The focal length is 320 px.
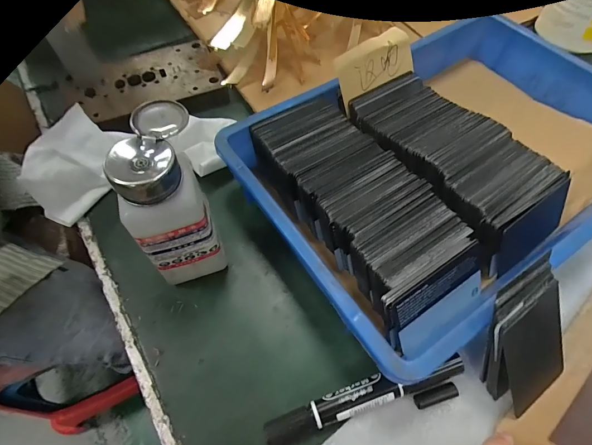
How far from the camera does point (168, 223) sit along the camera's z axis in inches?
8.19

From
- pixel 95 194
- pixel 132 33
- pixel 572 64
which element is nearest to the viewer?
pixel 95 194

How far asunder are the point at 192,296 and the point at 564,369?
29.2 cm

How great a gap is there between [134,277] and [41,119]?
236mm

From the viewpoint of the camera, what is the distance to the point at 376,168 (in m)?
0.275

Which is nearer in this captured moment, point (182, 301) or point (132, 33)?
point (182, 301)

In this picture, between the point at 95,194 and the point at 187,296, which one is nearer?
the point at 187,296

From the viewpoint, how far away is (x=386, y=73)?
1.067 ft

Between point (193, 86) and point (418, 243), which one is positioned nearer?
point (418, 243)

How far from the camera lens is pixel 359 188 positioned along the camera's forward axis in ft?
0.869

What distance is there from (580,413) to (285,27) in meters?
0.448

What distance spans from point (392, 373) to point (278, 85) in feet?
1.074

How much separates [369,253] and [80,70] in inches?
14.12

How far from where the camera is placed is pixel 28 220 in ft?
1.803

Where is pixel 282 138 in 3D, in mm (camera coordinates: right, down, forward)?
(-12, -75, 288)

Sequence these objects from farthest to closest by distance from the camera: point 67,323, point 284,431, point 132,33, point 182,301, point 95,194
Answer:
point 132,33 > point 67,323 > point 95,194 > point 182,301 > point 284,431

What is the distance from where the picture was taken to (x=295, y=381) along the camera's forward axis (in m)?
0.245

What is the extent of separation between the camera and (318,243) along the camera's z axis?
0.956 feet

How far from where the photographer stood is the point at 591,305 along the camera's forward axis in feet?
0.865

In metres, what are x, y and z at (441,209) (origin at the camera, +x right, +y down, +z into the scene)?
(0.114, -0.010, 0.253)

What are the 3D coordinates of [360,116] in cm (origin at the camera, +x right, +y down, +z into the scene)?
(6.1, -10.0, 30.6)

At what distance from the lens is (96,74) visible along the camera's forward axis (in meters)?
0.360

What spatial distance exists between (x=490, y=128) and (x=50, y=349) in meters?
0.545
